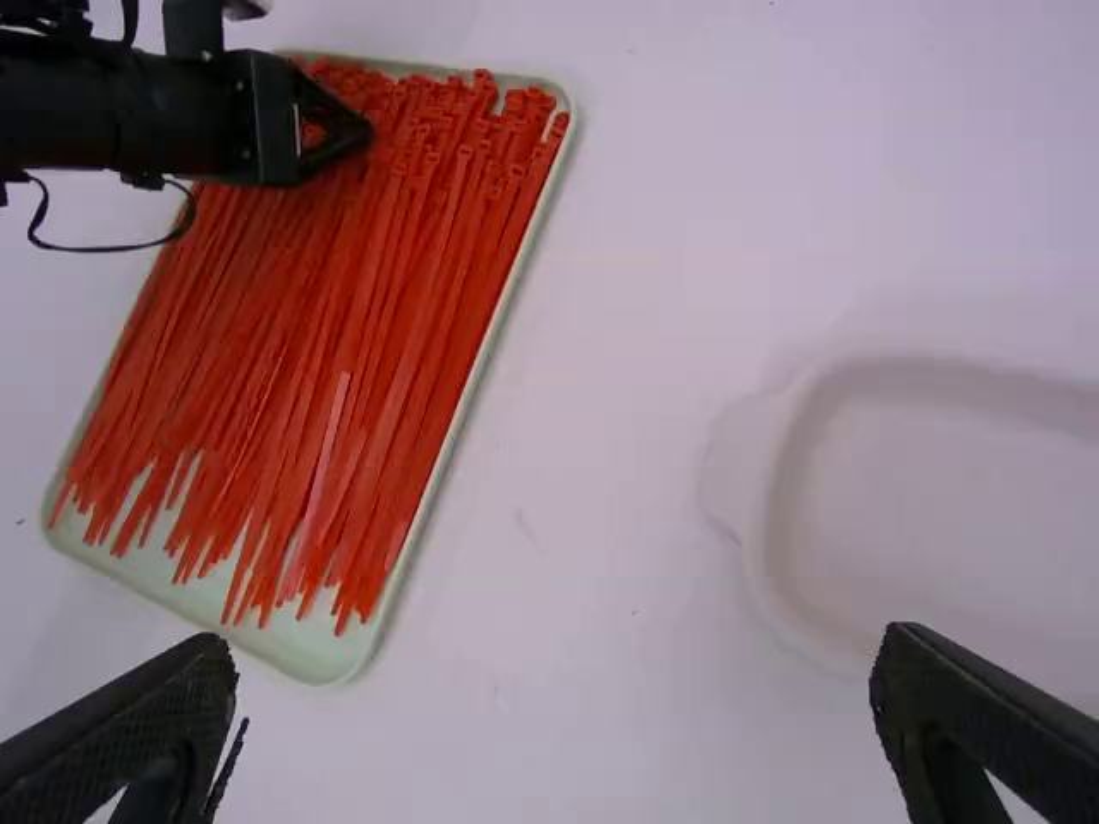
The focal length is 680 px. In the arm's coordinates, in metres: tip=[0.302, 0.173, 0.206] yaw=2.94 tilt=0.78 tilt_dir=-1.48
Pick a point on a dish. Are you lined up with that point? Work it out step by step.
Dish: pixel (928, 498)
Where the gripper would land if lowered vertically: (699, 632)
Offset right in the picture ≈ 0.106 m
Offset up in the picture ≈ 0.058 m
Picture right, in the arm's axes = (cos(yaw), sin(yaw)) = (cos(2.94), sin(2.94)) = (-0.980, 0.200)
Picture up, in the arm's axes = (-sin(yaw), cos(yaw)) = (-0.200, -0.980)
Move = offset right * picture right + offset up * picture up = 0.106 * (-0.980, 0.200) + 0.058 * (-0.200, -0.980) = (-0.115, -0.036) m
Goal = tip + move = (0.302, 0.173) + (-0.115, -0.036) = (0.187, 0.137) m
Length of the move = sqrt((-0.115)^2 + (-0.036)^2) = 0.121 m
Lined up (within 0.02 m)? 0.121 >= 0.02, so no
